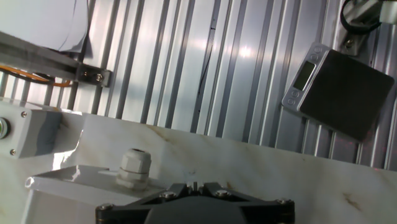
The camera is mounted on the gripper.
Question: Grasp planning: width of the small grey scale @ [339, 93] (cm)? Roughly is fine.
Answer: 12

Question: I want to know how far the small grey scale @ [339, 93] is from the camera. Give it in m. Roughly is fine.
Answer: 0.40

